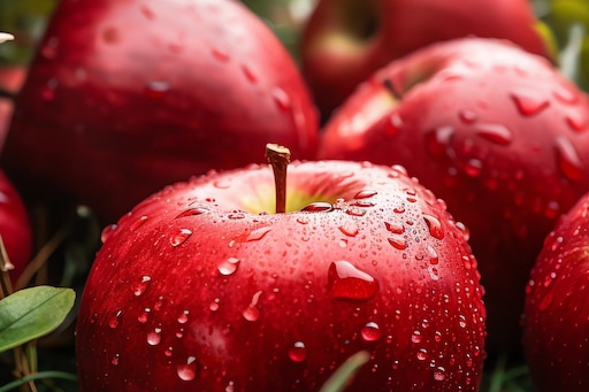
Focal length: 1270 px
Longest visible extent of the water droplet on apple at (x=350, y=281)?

It's 1.0 cm long.

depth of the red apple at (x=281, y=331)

Looks like 24.9 cm.

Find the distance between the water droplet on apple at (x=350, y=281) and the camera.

Somewhere near 25.3 cm.

